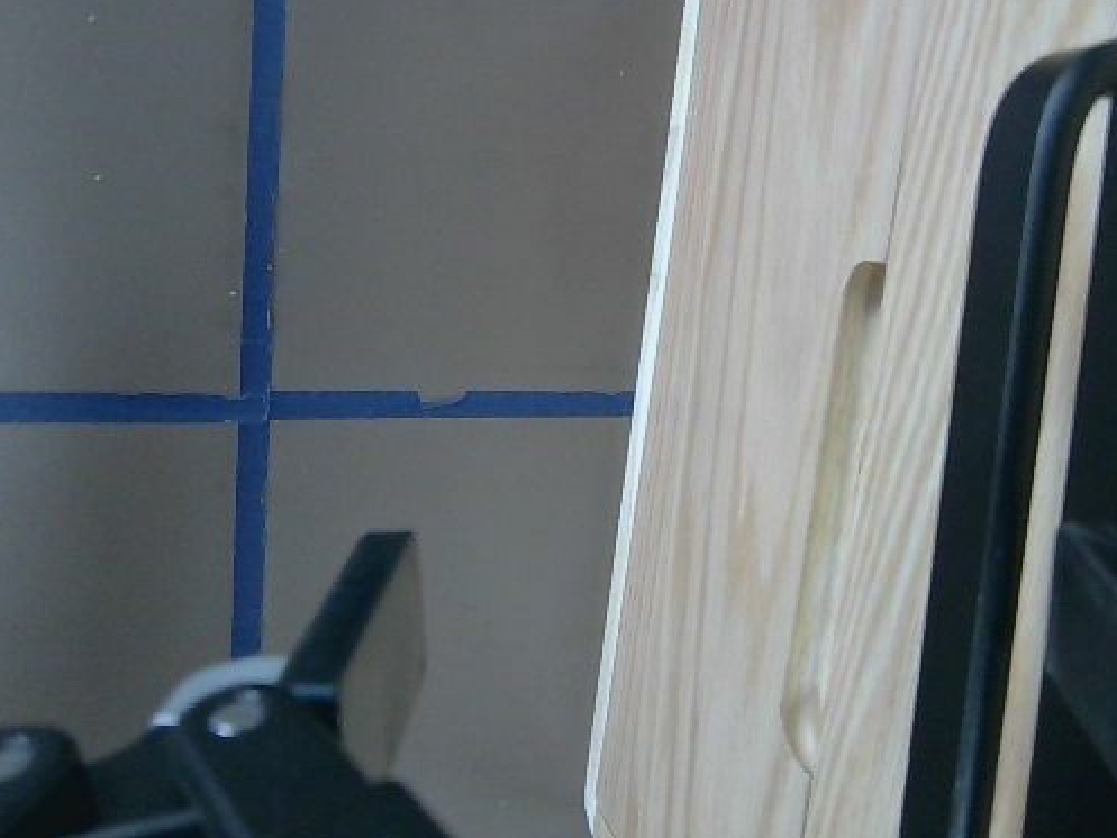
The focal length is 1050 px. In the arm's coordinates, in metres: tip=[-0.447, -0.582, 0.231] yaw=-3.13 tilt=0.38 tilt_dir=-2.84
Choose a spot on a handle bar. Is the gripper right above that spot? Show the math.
Handle bar: at (999, 450)
Spot straight below the gripper: (473, 360)
Gap right in the picture ≈ 0.030 m
Gap up in the picture ≈ 0.020 m (measured parallel to the ground, though from here the point appears below the landing spot)
Picture right, in the arm's axes = (cos(yaw), sin(yaw)) = (cos(-3.13), sin(-3.13)) = (-1.000, -0.012)
Picture up, in the arm's axes = (-sin(yaw), cos(yaw)) = (0.012, -1.000)
Move = gap right * picture right + gap up * picture up = 0.030 * (-1.000, -0.012) + 0.020 * (0.012, -1.000) = (-0.030, -0.020) m
Goal = tip + move = (-0.447, -0.582) + (-0.030, -0.020) = (-0.477, -0.602) m
Length of the move = sqrt((-0.030)^2 + (-0.020)^2) = 0.036 m
Lined up (within 0.02 m)? 0.036 >= 0.02, so no
